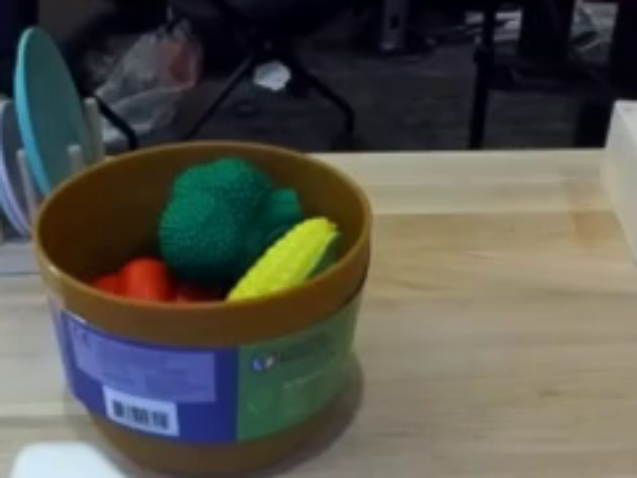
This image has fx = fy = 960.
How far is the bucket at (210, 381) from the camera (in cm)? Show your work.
Real span ≈ 11.8 cm
Edge pixels: (54, 310), (355, 310)
Span in the image = 355 - 54 = 301 px
Depth = focal length × real span / span in the image = 960 × 11.8 / 301 = 37.6 cm
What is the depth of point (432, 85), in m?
2.991
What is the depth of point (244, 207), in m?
0.408
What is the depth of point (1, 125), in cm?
51.8
